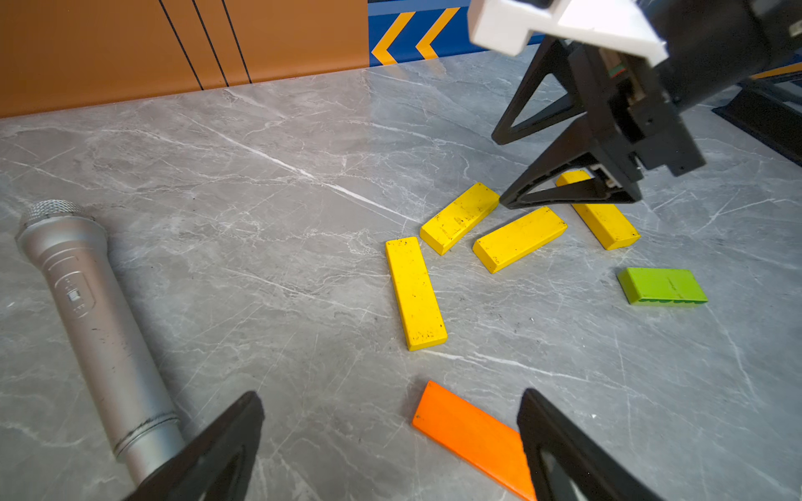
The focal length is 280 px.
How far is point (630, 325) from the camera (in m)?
0.235
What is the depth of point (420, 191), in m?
0.313
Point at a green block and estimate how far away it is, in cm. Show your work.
Pixel: (653, 286)
Edges: (662, 305), (663, 268)
Span in pixels = sqrt((663 - 662)**2 + (305 - 268)**2) = 37 px
Physical span ~ 3.3 cm
Distance from the camera = focal length * physical span / span in pixels = 280 * 3.3 / 37 = 25.0 cm
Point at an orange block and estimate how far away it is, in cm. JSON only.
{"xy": [460, 426], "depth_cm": 18.0}
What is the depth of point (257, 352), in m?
0.214
